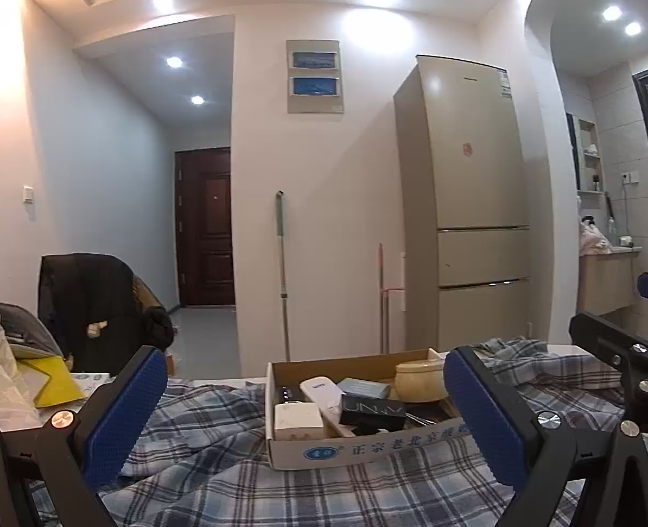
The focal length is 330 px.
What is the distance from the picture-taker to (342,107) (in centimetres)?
176.1

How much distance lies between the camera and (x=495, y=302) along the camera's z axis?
4.622 feet

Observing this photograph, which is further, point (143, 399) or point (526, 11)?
point (526, 11)

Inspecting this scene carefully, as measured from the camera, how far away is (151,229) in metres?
3.40

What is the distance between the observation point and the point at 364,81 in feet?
5.78

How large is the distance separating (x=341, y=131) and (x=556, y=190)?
1.26 m

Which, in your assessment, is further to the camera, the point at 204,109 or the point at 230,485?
the point at 204,109

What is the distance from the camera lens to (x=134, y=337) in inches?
49.38

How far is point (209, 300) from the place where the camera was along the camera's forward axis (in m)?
4.32

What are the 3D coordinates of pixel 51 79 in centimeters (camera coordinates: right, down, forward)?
(-177.1, -119.6, 137.2)

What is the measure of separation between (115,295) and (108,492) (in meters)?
1.28

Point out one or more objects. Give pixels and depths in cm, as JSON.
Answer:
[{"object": "small grey-blue box", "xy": [365, 388], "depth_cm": 39.2}, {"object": "dark jacket", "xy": [89, 313], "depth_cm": 118.1}, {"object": "yellow card", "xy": [54, 382], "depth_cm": 32.4}, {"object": "lid", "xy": [419, 366], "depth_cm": 37.0}, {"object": "shallow brown cardboard box", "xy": [350, 450], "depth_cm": 27.4}, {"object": "white stick-shaped gadget", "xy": [322, 392], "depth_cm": 37.6}]

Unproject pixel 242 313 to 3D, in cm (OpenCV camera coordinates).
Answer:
(-44.1, 27.7, 177.4)

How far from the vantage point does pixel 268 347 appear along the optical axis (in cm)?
179.5

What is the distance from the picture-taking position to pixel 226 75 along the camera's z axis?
8.672 feet

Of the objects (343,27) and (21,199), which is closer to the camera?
(21,199)

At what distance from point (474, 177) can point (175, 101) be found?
3.20m

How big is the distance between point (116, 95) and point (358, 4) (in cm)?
225.9
